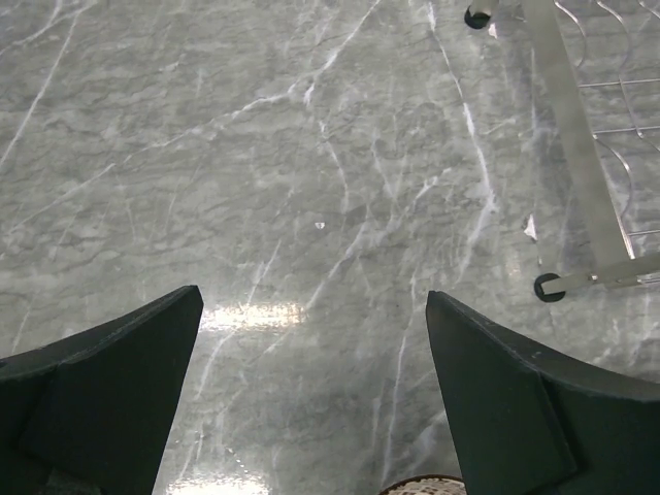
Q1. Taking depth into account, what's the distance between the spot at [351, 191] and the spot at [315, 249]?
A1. 58 mm

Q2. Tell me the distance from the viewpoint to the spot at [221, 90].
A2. 349 mm

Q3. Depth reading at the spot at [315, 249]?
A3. 322 mm

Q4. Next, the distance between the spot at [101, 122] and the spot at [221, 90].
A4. 103 mm

